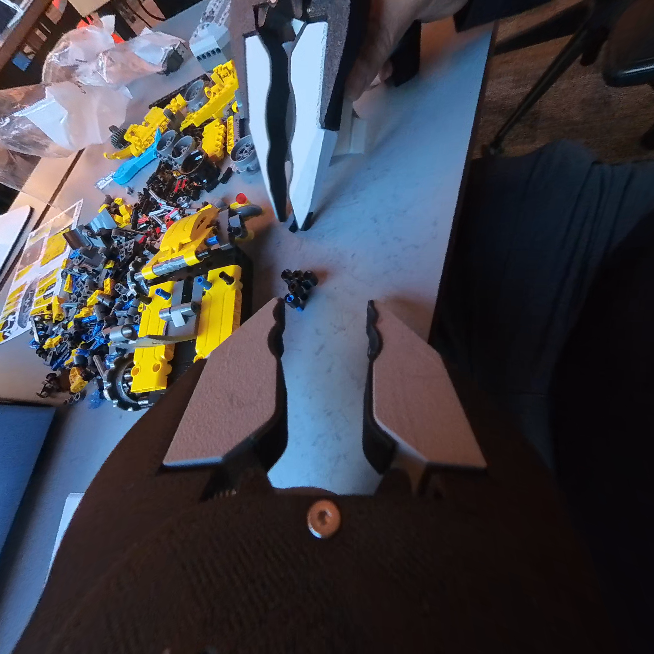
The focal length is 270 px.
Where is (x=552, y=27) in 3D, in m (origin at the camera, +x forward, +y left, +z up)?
(0.793, -0.652, 0.865)

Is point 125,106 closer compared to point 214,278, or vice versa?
point 214,278

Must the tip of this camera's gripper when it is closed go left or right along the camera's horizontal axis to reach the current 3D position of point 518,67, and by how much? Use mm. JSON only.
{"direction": "right", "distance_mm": 669}

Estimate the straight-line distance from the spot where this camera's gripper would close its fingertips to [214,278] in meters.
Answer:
0.08

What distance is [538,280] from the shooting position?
0.21 meters

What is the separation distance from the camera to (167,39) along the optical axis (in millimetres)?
392

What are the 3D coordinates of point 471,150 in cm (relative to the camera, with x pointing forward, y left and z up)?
(17.6, -9.3, 11.4)

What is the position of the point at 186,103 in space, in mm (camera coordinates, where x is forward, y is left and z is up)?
(316, 162, 257)

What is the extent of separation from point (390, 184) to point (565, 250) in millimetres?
147

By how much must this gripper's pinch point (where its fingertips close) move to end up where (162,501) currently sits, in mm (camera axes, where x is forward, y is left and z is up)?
(-97, 33, -50)

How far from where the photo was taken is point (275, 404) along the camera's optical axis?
0.08m

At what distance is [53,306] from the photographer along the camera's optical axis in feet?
0.99

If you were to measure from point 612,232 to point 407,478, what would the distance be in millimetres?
258

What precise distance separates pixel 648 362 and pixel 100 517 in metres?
0.21

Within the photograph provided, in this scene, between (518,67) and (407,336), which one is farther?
(518,67)

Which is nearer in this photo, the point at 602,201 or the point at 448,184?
the point at 448,184

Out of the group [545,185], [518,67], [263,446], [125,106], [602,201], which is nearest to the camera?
[263,446]

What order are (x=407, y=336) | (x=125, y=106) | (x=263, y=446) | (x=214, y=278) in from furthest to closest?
(x=125, y=106), (x=214, y=278), (x=407, y=336), (x=263, y=446)

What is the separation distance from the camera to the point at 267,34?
157 mm

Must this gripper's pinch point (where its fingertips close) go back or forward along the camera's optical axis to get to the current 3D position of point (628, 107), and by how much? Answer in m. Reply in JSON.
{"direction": "forward", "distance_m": 0.619}

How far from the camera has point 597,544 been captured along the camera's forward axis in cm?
14.2

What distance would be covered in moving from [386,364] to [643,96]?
1.28 metres

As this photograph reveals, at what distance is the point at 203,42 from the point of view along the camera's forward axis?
12.30 inches

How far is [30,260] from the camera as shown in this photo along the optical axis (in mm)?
384

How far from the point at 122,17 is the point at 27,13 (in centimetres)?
116.9

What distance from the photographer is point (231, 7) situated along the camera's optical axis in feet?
0.53

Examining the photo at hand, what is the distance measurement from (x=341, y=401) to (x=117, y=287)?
252 millimetres
